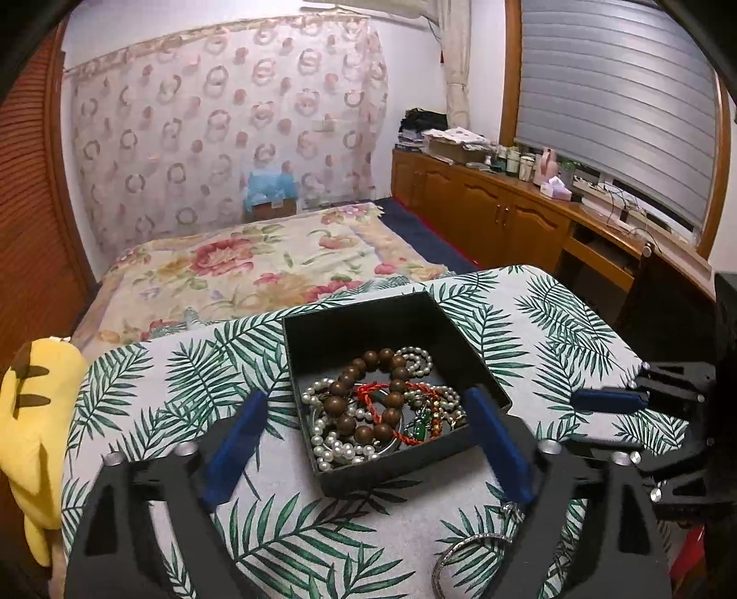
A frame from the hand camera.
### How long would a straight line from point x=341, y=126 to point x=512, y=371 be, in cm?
I'd say 204.0 centimeters.

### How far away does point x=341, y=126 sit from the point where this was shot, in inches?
I'd say 67.1 inches.

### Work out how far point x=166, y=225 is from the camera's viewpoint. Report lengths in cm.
The depth is 154.1 centimeters.

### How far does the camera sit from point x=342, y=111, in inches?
Looks like 64.3 inches.

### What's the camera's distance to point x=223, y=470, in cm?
Its depth is about 6.5 centimeters.

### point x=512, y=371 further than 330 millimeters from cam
no

